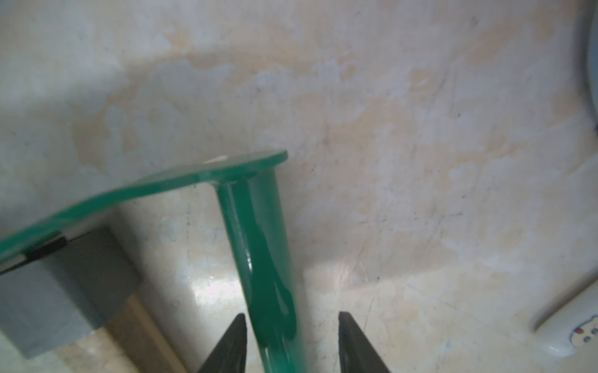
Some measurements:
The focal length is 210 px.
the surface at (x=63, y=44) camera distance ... 3.0 inches
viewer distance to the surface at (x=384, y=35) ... 3.1 inches
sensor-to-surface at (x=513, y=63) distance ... 3.2 inches
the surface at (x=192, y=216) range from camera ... 3.8 inches
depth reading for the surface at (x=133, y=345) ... 3.8 inches
